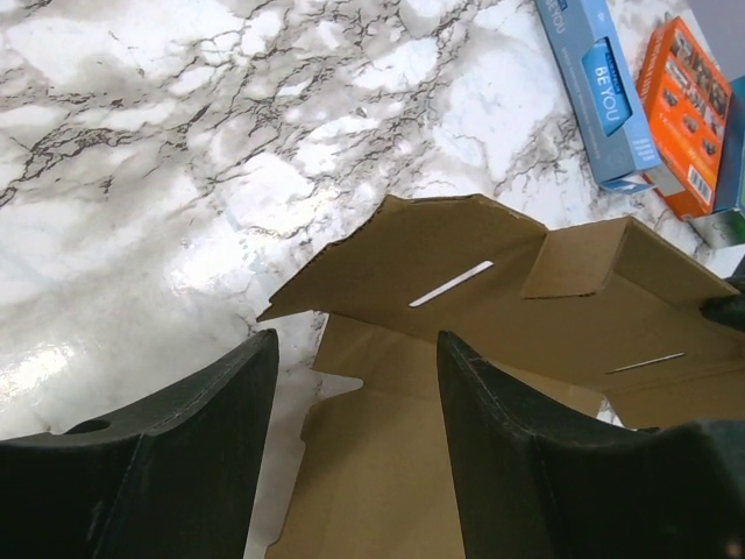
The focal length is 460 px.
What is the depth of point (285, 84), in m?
0.23
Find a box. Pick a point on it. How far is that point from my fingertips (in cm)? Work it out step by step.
Where the fingertips would meet: pixel (356, 342), depth: about 14.9 cm
Box: pixel (580, 29), depth: about 33.0 cm
Ahead = object depth - fingertip depth = 33.0 - 14.9 = 18.1 cm
Right of the fingertips: about 15.6 cm
Down from the fingertips: about -20.6 cm
Straight-line distance = sqrt(ahead^2 + right^2 + down^2) = sqrt(18.1^2 + 15.6^2 + (-20.6)^2) = 31.5 cm
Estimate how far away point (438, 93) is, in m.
0.28
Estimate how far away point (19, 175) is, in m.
0.17
